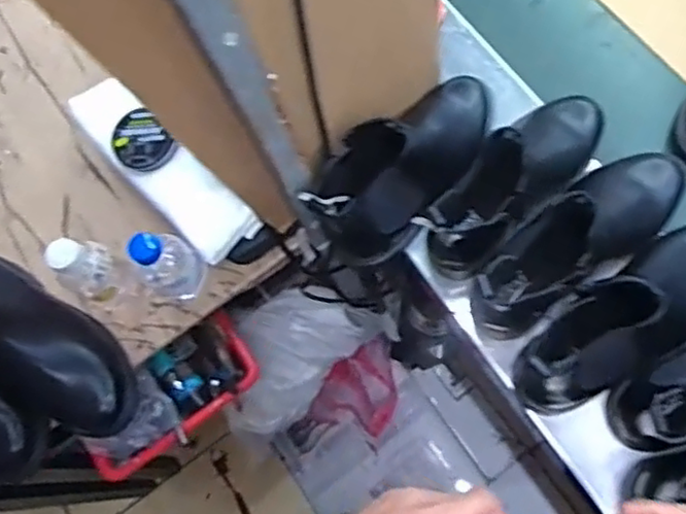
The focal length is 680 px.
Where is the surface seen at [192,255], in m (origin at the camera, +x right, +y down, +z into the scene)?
(-0.163, -0.003, 0.767)

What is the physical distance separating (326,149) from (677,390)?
0.351 meters

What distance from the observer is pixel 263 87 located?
46.2cm

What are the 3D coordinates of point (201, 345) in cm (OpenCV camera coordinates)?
(-17.6, 10.9, 89.6)

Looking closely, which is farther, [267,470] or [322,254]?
[267,470]

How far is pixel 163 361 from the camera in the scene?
2.879 ft

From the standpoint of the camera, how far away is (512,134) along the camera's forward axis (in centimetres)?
59.1

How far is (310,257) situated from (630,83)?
445mm

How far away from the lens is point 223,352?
866 millimetres

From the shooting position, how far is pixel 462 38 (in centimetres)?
78.2

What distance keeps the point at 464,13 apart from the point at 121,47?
0.494 metres

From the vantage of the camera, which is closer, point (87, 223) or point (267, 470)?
point (87, 223)

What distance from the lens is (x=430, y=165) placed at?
69.0 cm

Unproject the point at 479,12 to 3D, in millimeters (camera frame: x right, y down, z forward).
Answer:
(169, -302, 801)

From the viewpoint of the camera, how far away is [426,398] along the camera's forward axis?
148.2 centimetres

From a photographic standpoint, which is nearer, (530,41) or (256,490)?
(530,41)

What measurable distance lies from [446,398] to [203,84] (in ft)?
3.612

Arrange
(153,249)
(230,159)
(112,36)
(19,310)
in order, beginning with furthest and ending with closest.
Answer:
(19,310) → (153,249) → (230,159) → (112,36)

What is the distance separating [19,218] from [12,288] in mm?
144

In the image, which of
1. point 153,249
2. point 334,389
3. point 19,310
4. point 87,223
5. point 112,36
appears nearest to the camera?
point 112,36

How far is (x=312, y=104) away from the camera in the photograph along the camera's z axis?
53.2 centimetres

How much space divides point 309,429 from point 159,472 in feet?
1.100

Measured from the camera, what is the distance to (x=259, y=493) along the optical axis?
4.847 feet
